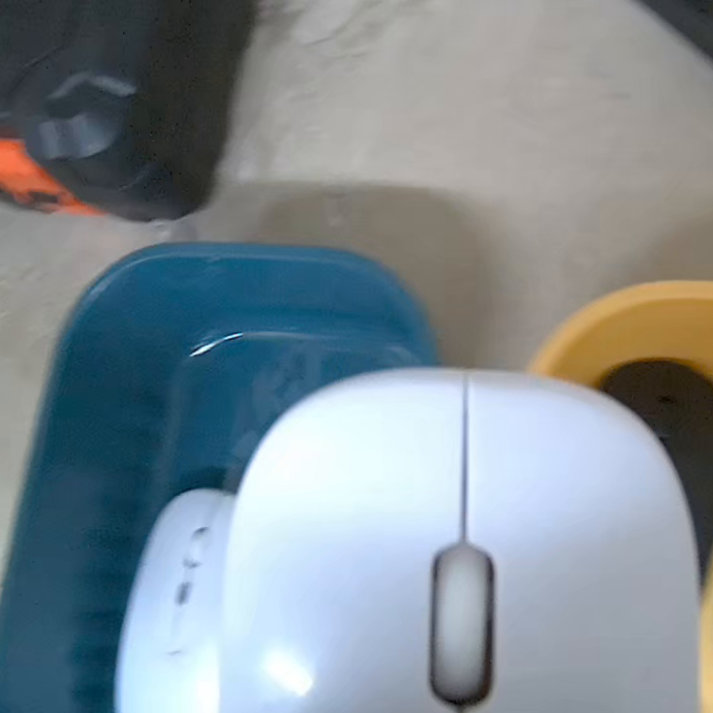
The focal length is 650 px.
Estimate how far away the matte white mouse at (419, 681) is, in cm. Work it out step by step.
Actual span ≈ 5.4 cm
Edge pixels: (220, 680), (697, 683)
Apparent span = √((697 - 220)² + (683 - 680)²) = 477 px
Distance = focal length × actual span / apparent span = 650 × 5.4 / 477 = 7.4 cm
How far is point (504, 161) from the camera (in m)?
0.303
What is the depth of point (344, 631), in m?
0.072
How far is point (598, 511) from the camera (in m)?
0.073
